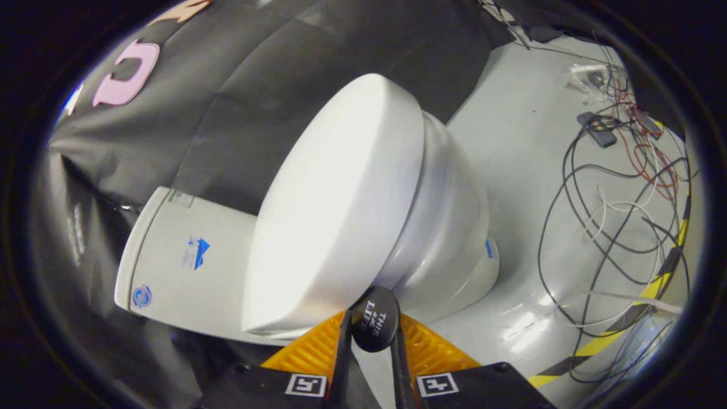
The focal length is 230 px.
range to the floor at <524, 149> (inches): 16.1
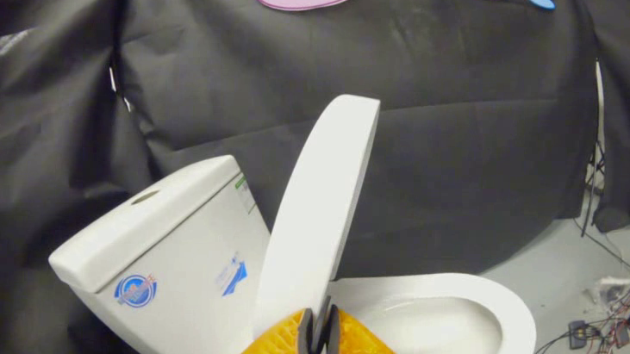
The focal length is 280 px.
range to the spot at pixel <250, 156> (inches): 22.2
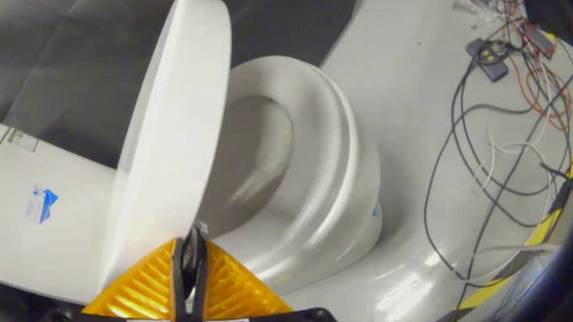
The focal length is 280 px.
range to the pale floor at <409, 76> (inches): 21.1
